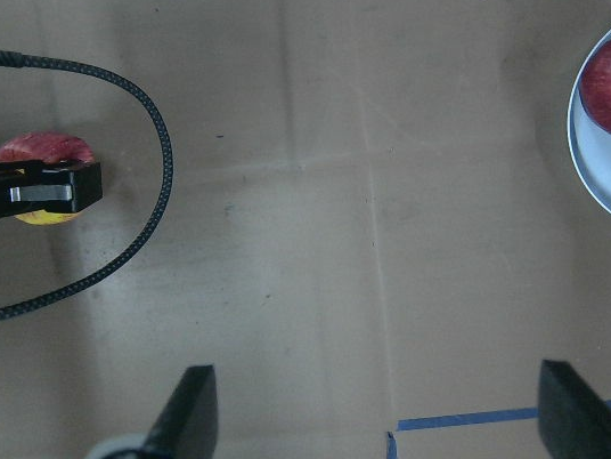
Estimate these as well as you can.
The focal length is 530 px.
### How much reach is still needed along the approach axis to get level with the plate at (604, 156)? Measure in inches.
The plate is 10.5in ahead.

### The plate: how far above or below the gripper axis, as the wrist camera sees it? Measure in inches.
Approximately 2.2in up.

### Relative to the TCP, is the plate off to the right?
yep

